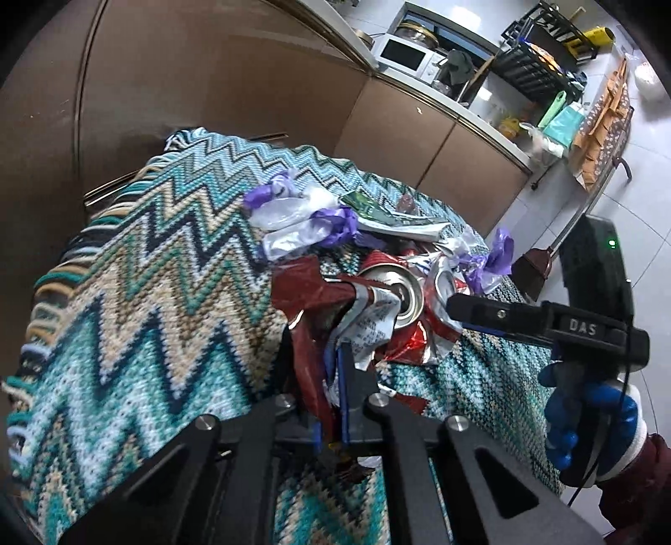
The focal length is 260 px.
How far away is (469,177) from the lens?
3.414ft

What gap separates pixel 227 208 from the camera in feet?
0.708

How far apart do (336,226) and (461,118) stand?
3.728 feet

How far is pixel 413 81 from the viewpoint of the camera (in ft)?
2.821

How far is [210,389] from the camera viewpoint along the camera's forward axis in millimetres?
110

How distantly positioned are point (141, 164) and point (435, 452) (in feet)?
1.402

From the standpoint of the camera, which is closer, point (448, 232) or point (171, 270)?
point (171, 270)

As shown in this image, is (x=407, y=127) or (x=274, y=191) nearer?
(x=274, y=191)

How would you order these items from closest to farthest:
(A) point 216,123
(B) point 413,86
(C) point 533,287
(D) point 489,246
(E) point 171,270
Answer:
(E) point 171,270, (A) point 216,123, (C) point 533,287, (B) point 413,86, (D) point 489,246

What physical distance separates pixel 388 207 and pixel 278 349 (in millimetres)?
304

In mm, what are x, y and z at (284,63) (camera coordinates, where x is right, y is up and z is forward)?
(-102, 465, 393)

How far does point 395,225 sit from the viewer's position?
25.0 cm

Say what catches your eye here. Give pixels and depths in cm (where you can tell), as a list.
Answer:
- broom (541, 260): 69.0 cm
- microwave (404, 52)
- dark red snack wrapper (305, 302)
- zigzag knit cloth (139, 293): 12.0 cm

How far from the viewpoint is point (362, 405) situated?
8.0cm

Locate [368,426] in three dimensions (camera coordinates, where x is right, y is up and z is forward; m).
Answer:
(0.011, -0.045, 0.071)

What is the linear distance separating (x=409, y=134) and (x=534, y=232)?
2.431 ft

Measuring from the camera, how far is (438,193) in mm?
1142

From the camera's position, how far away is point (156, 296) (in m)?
0.125
